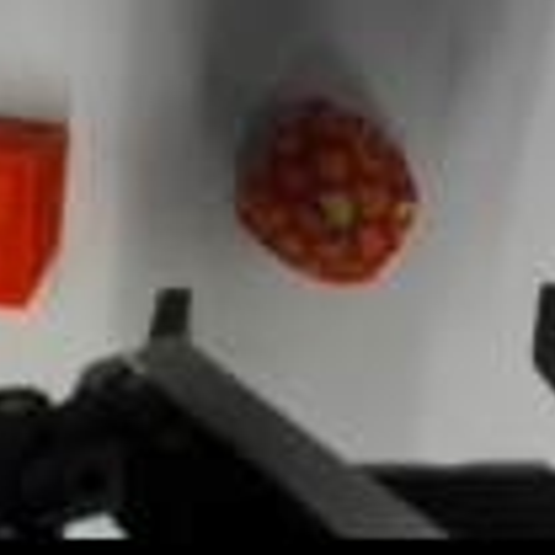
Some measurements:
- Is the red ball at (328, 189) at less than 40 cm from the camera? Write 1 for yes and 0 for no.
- 1
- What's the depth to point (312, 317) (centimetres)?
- About 28.8 cm.
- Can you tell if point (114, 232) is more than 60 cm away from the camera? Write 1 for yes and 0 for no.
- 0
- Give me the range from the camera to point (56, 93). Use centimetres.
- About 24.0 cm.
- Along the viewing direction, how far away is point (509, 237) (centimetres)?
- About 28.5 cm.
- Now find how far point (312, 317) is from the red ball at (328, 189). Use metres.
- About 0.095 m.
